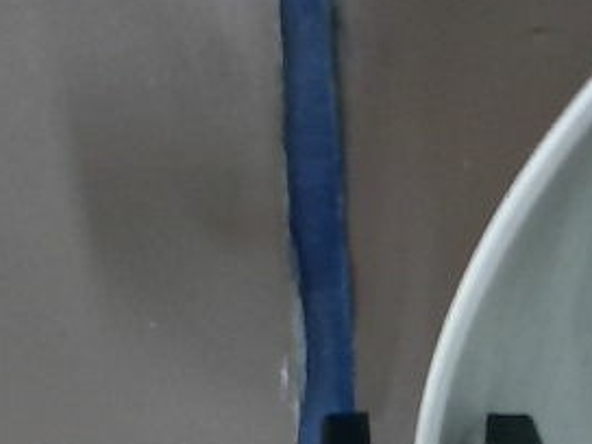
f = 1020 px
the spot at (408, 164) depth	6 inches
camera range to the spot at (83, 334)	6 inches
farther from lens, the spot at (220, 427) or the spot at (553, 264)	the spot at (220, 427)
